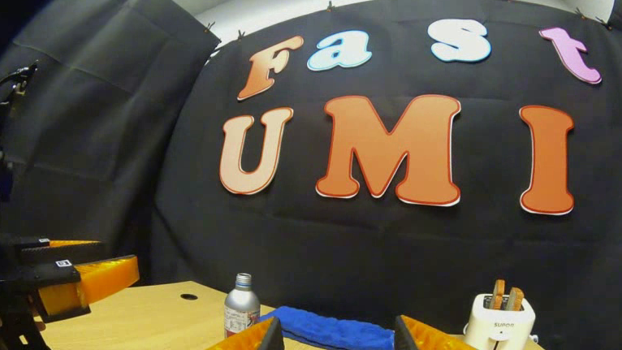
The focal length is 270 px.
(1) How far from the camera would you say the spot at (265, 110) is (m)?
Solution: 0.900 m
(2) Estimate the camera's range to the spot at (366, 93). Use m.
Solution: 0.707 m
(3) Check whether the distance from the camera to the spot at (421, 300) is below 0.4 m. Reply YES or NO.
Solution: NO
(4) If I'm looking through this camera, how far away is the spot at (329, 270) (m)?
Solution: 0.644 m
(5) What distance is there between the spot at (146, 64) and the spot at (272, 216) (m)?
Solution: 1.042 m
(6) From this vantage point, how far off is the spot at (277, 43) (m)?
Solution: 1.040 m
(7) Distance, the spot at (329, 270) to the spot at (366, 93) (m)?
Solution: 0.570 m
